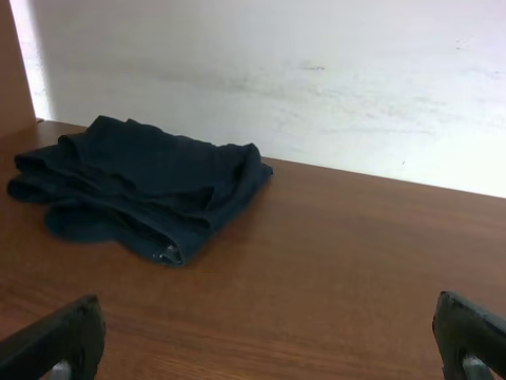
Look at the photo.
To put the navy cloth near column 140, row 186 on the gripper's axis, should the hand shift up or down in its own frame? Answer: For pointing at the navy cloth near column 140, row 186, the required vertical shift in the tool frame is down.
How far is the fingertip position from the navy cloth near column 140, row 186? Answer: The gap from the gripper tips to the navy cloth near column 140, row 186 is around 35.2 centimetres.
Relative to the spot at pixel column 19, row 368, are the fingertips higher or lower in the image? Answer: In the image, the fingertips appear higher than the spot at pixel column 19, row 368.
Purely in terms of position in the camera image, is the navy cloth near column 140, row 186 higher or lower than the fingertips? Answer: In the camera image, the navy cloth near column 140, row 186 appears higher than the fingertips.
